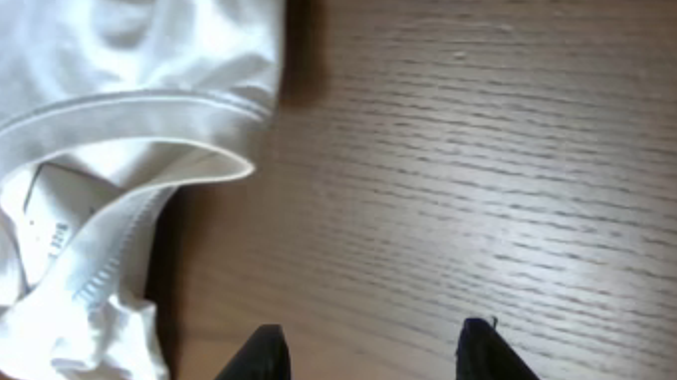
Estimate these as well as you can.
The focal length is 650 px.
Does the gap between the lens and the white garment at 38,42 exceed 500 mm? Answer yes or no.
no

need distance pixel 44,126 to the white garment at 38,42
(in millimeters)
Looks like 29 mm.

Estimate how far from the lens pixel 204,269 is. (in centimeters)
Somewhere near 29.8 cm.

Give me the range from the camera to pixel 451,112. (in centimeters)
Estimated at 20.7 cm.

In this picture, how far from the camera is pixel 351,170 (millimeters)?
236 mm or so.

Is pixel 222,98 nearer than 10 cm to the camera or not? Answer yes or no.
no

